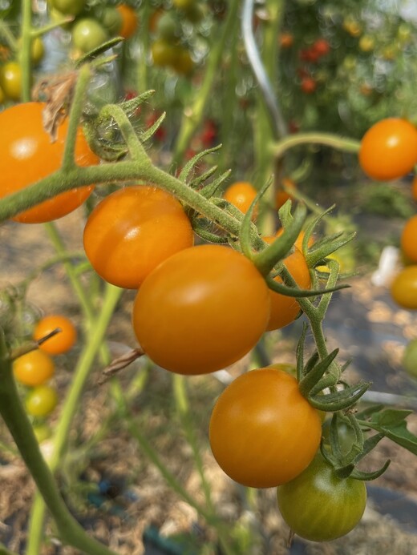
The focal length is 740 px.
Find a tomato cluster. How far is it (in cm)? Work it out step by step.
Pixel: (43, 363)
Endpoints: (35, 431), (57, 315)
Size in the image = √((57 - 35)² + (431 - 315)²) = 118 px
Real size ≈ 7.1 cm
Depth = focal length · real size / size in the image = 740 · 7.1 / 118 = 44.5 cm
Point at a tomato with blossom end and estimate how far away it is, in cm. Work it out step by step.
Pixel: (201, 309)
Endpoints: (142, 346), (259, 274)
Size in the image = √((259 - 142)² + (346 - 274)²) = 137 px
Real size ≈ 3.1 cm
Depth = focal length · real size / size in the image = 740 · 3.1 / 137 = 16.7 cm
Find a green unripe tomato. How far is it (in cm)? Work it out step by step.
Pixel: (321, 502)
Endpoints: (277, 500), (366, 504)
Size in the image = √((366 - 277)² + (504 - 500)²) = 89 px
Real size ≈ 2.5 cm
Depth = focal length · real size / size in the image = 740 · 2.5 / 89 = 20.8 cm
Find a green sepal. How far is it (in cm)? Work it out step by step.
Pixel: (248, 225)
Endpoints: (244, 254), (269, 178)
Size in the image = √((269 - 244)² + (254 - 178)²) = 80 px
Real size ≈ 1.8 cm
Depth = focal length · real size / size in the image = 740 · 1.8 / 80 = 16.6 cm
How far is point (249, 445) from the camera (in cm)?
18.7
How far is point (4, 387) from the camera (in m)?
0.209
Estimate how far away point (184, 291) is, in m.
0.167
